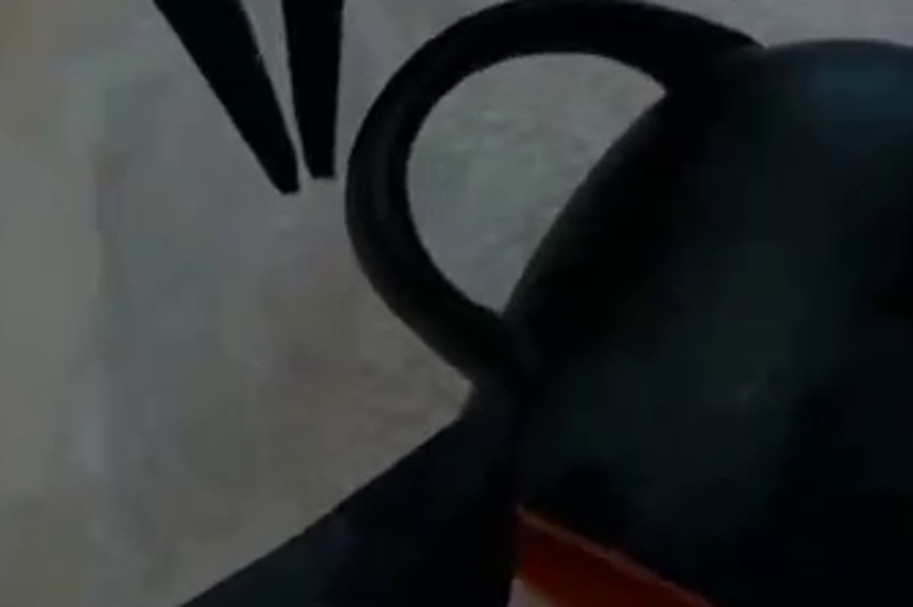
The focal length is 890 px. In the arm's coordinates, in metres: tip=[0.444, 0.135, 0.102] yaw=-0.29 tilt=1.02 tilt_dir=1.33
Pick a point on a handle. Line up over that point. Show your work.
Handle: at (635, 34)
Where the gripper would land: (653, 459)
Gap right in the picture ~ 0.001 m
Gap up in the picture ~ 0.084 m
Picture right, in the arm's axes = (cos(yaw), sin(yaw)) = (cos(-0.29), sin(-0.29)) = (0.958, -0.286)
Picture up, in the arm's axes = (-sin(yaw), cos(yaw)) = (0.286, 0.958)
Move = gap right * picture right + gap up * picture up = 0.001 * (0.958, -0.286) + 0.084 * (0.286, 0.958) = (0.025, 0.080) m
Goal = tip + move = (0.444, 0.135) + (0.025, 0.080) = (0.469, 0.215) m
Distance to move = sqrt(0.025**2 + 0.080**2) = 0.084 m
Already lined up (within 0.02 m)? 0.084 >= 0.02, so no
